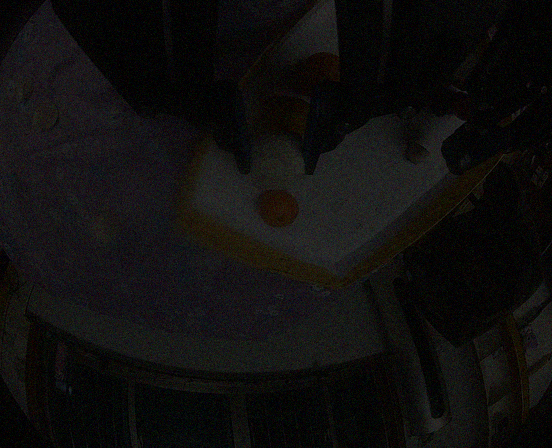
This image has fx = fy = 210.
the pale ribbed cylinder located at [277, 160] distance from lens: 101 mm
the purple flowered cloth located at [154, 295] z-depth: 324 mm
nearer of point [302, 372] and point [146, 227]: point [146, 227]
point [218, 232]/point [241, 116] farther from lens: point [218, 232]
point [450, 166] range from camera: 118 mm
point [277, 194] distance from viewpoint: 182 mm
